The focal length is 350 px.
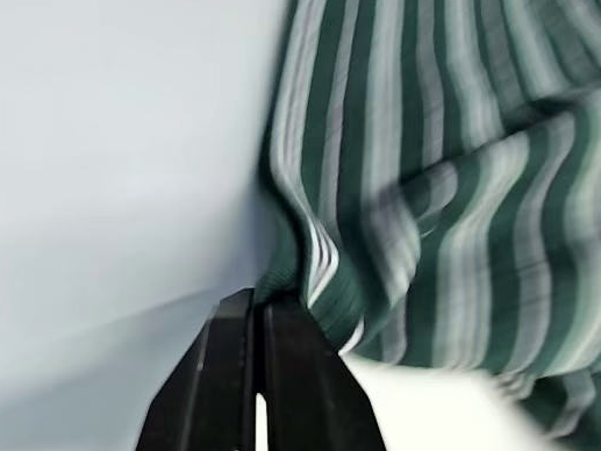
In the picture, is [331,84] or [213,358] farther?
[331,84]

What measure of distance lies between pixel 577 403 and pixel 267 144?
6.35 inches

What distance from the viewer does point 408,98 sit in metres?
0.16

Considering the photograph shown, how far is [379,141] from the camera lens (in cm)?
15.0

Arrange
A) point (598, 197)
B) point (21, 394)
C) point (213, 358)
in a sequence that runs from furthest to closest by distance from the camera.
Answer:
point (598, 197), point (21, 394), point (213, 358)

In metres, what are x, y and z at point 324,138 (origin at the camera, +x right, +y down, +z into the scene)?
(0.010, -0.035, 0.146)

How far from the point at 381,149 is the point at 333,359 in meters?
0.10

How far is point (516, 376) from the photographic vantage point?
136mm

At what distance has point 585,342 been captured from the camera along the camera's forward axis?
0.440 feet

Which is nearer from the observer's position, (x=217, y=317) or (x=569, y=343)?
(x=217, y=317)

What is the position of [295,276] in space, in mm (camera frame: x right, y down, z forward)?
(-1, 14, 98)

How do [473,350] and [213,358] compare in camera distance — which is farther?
[473,350]

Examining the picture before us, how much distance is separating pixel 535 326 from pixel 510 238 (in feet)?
0.11

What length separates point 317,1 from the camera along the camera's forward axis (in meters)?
0.17

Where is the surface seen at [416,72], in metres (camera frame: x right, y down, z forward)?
(0.053, -0.069, 0.171)

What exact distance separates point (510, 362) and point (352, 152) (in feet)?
0.32

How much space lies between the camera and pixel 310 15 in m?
0.17

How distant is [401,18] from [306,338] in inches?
6.85

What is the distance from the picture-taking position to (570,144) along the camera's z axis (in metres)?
0.16

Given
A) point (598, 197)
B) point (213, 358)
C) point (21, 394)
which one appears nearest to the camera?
point (213, 358)

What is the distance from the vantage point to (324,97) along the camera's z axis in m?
0.15

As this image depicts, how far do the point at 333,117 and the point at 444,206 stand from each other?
5.7 cm

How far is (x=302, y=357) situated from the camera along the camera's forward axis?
0.06m
